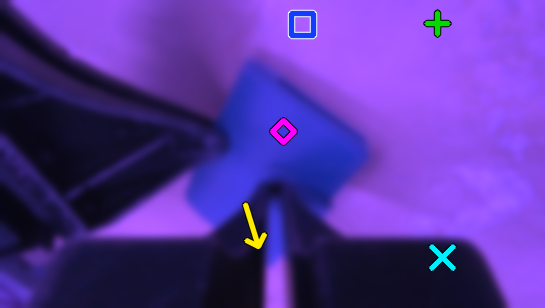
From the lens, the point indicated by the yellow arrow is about 3.0 inches away.
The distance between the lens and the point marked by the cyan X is 1.3 inches.
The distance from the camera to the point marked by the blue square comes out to 5.2 inches.
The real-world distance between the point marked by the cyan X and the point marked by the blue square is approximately 5.0 inches.
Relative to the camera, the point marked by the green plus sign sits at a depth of 4.5 inches.
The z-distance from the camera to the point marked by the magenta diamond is 5.6 inches.
